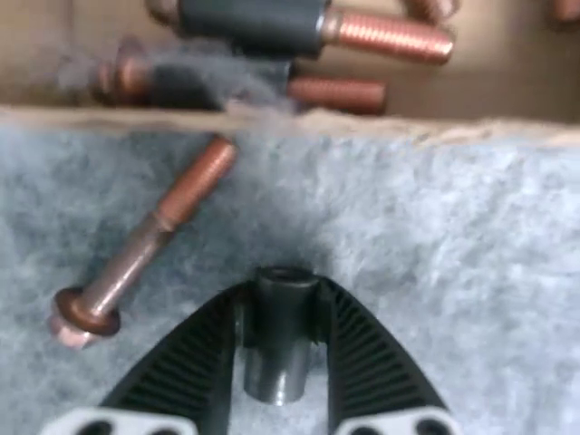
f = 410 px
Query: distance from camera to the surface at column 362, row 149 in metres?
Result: about 0.107 meters
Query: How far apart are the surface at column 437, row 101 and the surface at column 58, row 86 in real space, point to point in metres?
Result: about 0.103 meters
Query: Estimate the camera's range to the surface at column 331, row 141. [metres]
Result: about 0.108 meters
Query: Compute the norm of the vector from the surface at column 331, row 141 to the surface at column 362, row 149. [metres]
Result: about 0.009 meters
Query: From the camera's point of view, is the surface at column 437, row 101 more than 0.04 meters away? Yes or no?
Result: yes
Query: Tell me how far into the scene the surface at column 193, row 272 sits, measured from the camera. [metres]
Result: about 0.118 meters
